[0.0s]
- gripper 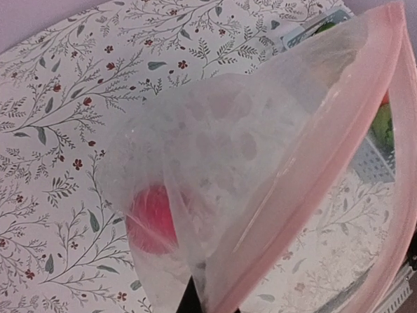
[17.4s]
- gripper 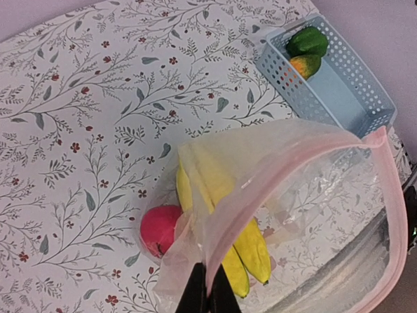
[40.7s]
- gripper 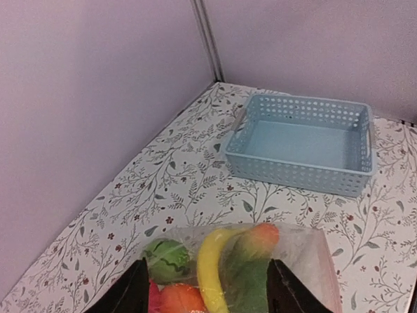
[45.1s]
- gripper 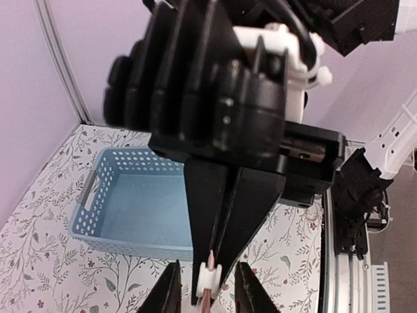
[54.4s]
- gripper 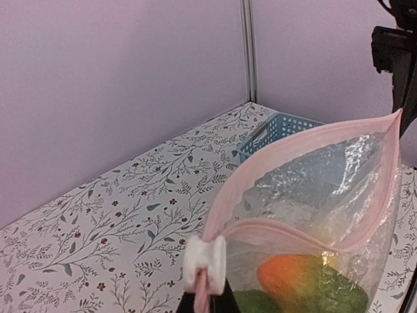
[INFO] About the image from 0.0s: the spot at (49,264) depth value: 29.1 cm.
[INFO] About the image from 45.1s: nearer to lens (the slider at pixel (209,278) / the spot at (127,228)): The slider at pixel (209,278).
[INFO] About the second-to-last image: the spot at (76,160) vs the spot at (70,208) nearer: The spot at (70,208).
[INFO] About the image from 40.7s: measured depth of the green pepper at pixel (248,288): 29.5 cm.
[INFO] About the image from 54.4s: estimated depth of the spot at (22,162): 47.2 cm.
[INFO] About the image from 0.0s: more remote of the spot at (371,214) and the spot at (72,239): The spot at (371,214).
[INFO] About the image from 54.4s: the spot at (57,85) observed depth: 46.9 cm.
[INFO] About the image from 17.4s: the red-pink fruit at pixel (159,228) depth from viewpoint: 28.3 cm.
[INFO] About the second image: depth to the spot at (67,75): 37.2 cm.
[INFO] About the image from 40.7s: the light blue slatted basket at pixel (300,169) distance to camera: 39.7 cm.
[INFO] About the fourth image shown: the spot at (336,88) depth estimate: 48.3 cm.
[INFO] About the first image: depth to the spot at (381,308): 31.9 cm.
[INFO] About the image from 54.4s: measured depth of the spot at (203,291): 7.1 cm.
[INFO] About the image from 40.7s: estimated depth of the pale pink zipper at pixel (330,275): 32.0 cm.
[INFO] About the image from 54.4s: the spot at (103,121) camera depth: 58.5 cm.
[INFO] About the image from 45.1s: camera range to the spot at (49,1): 44.7 cm.
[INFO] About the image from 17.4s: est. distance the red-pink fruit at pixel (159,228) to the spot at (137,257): 9.1 cm.
